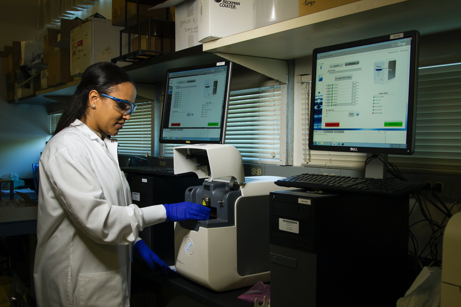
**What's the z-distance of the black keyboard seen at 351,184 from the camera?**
Approximately 149.7 centimetres.

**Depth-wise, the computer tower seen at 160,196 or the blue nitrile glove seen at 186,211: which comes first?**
The closer one is the blue nitrile glove.

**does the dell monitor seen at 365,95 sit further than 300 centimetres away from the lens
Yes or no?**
no

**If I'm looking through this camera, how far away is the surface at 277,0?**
Close to 183.6 centimetres.

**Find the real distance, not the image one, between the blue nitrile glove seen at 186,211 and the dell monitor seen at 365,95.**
approx 69.7 centimetres

